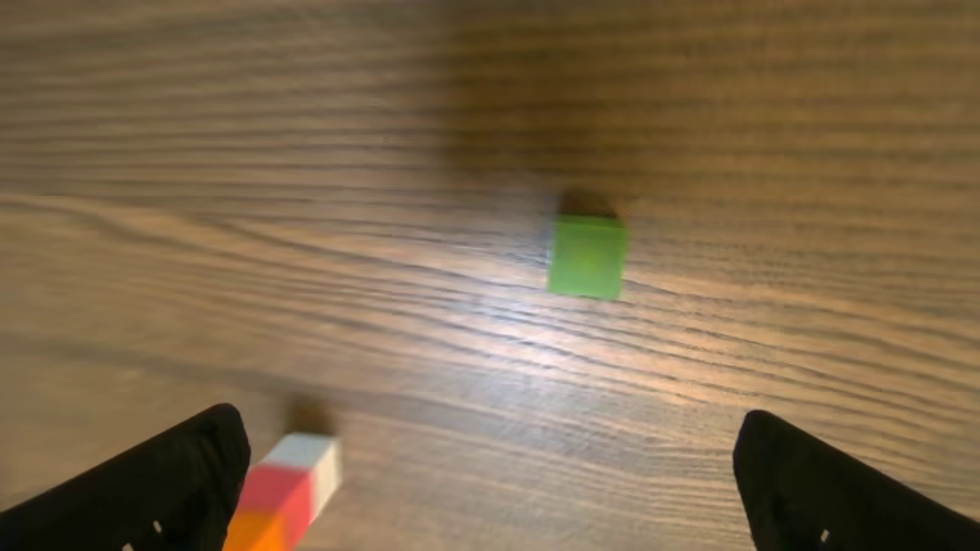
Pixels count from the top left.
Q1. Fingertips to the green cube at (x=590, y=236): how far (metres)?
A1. approximately 0.118 m

